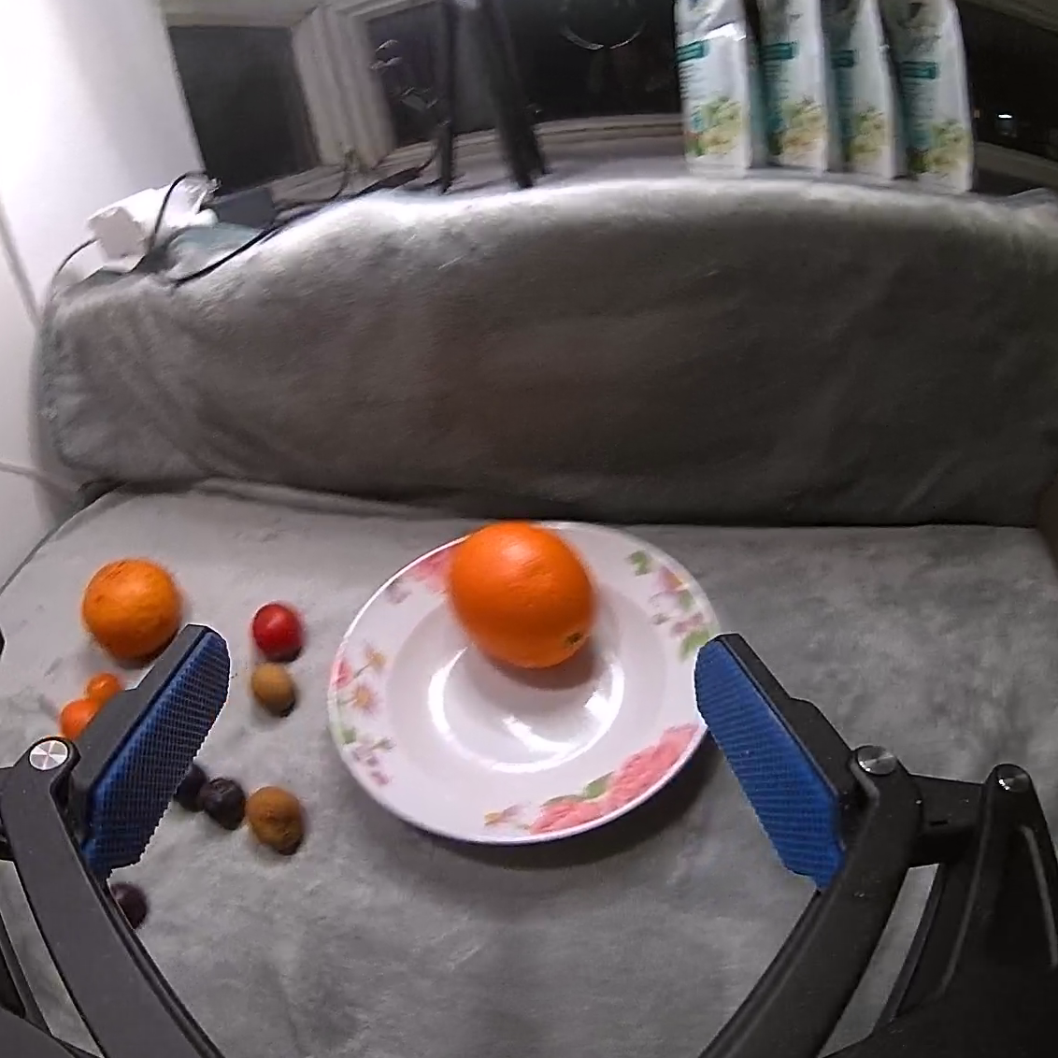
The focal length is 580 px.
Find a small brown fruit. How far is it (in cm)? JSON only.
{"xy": [275, 816], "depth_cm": 21.1}
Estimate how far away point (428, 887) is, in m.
0.190
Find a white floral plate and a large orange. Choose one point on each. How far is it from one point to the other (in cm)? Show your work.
White floral plate: at (478, 749), depth ≈ 24.1 cm
Large orange: at (519, 584), depth ≈ 24.8 cm
Difference in the image plane ≈ 7.9 cm
Depth difference = 24.8 - 24.1 = 0.7 cm
Straight-line distance = √(difference in the image plane² + depth difference²) = √(7.9² + 0.7²) = 7.9 cm
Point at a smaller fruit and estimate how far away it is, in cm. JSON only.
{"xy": [275, 626], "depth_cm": 30.7}
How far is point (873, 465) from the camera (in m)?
0.274
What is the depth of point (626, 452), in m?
0.328
